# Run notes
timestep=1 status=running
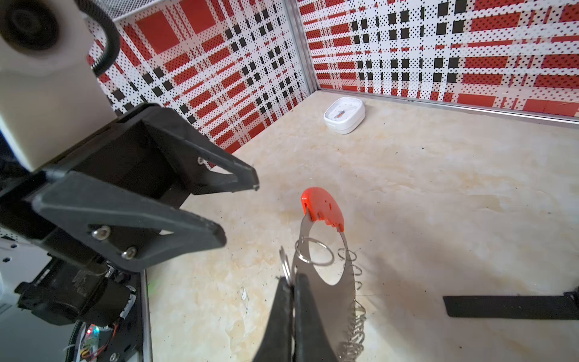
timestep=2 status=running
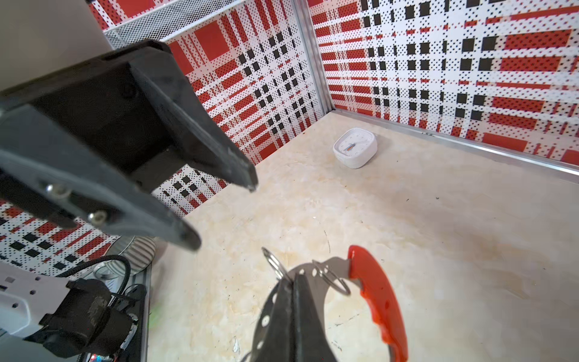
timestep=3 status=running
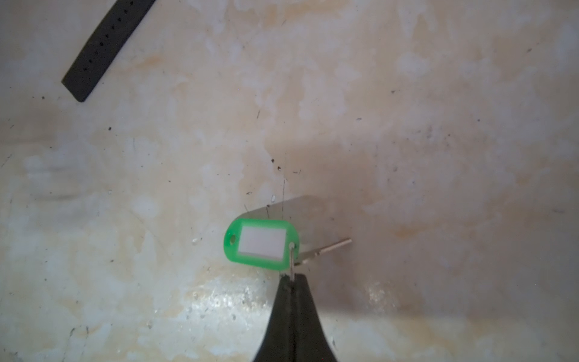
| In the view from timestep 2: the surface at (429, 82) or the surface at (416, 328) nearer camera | the surface at (416, 328) |
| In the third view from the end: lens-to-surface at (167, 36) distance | 52.8 cm |
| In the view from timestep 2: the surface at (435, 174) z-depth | 40.7 cm |
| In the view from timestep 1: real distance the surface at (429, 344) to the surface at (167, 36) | 76.5 cm |
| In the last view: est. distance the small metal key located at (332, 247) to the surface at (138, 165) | 12.7 cm |
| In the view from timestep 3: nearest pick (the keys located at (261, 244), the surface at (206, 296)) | the keys located at (261, 244) |
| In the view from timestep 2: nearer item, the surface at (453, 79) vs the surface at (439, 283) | the surface at (439, 283) |
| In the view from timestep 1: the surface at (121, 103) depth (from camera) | 52.2 cm |
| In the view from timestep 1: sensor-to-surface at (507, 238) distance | 25.7 cm |
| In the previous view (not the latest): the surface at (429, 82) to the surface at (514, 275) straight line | 39.0 cm |
